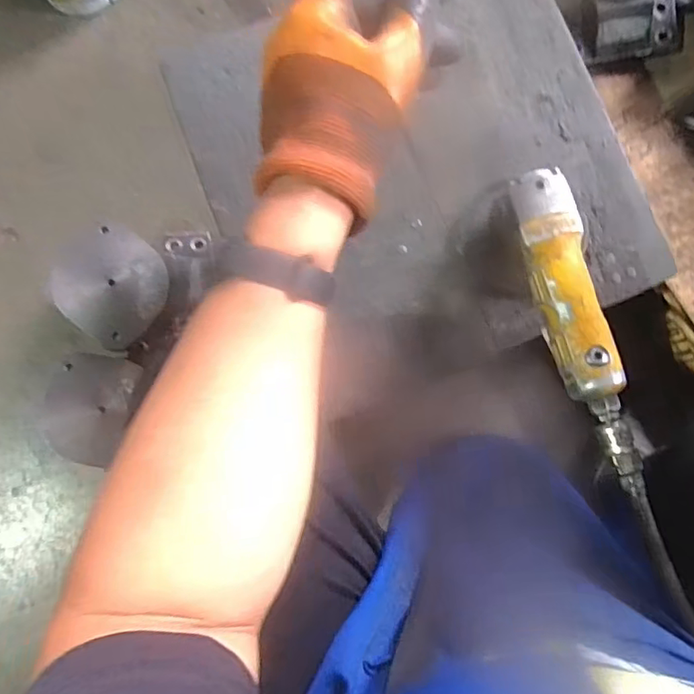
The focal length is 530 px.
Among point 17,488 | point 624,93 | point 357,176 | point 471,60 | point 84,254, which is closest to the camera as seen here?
point 357,176

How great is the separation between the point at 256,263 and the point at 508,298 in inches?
10.21

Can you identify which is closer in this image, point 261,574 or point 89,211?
point 261,574

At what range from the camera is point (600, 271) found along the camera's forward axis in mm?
442

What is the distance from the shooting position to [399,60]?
242 mm

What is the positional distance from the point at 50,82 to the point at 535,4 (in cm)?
73.6

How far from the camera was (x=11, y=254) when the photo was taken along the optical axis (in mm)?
848

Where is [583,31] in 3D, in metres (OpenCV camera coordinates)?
(0.289, -0.381, 0.602)

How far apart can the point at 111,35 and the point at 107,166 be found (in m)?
0.20

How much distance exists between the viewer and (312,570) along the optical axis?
1.047 feet

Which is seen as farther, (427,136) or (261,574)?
(427,136)

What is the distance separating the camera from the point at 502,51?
0.46 metres

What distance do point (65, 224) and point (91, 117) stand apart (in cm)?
17.2

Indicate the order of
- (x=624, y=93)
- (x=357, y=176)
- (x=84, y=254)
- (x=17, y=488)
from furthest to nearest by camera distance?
(x=17, y=488) → (x=84, y=254) → (x=624, y=93) → (x=357, y=176)

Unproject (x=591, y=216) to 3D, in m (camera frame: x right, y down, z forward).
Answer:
(0.218, -0.116, 0.442)

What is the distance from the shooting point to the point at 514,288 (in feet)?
1.40

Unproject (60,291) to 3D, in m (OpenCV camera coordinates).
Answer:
(-0.344, -0.069, 0.693)

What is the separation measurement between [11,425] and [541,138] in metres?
0.80

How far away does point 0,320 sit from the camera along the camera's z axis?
2.870ft

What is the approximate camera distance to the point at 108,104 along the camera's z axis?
87.0 centimetres

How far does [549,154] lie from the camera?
1.460 ft

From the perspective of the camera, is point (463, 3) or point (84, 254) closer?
point (463, 3)

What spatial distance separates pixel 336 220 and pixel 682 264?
535mm
